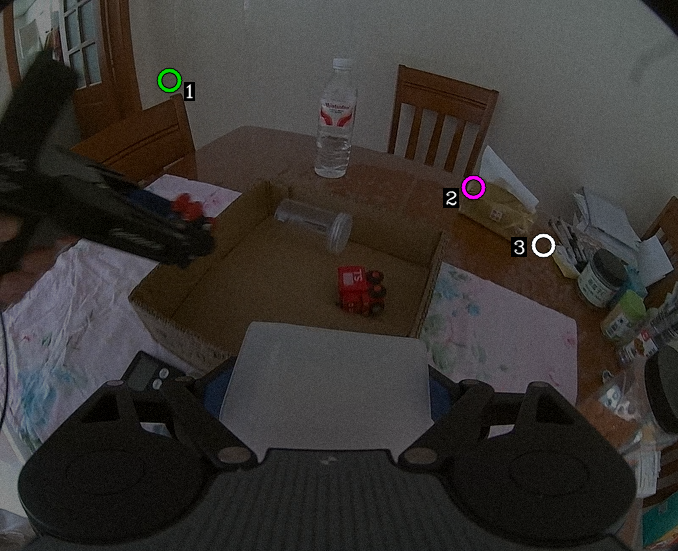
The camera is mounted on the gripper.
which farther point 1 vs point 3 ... point 1
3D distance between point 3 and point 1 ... 1.96 m
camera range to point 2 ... 0.47 m
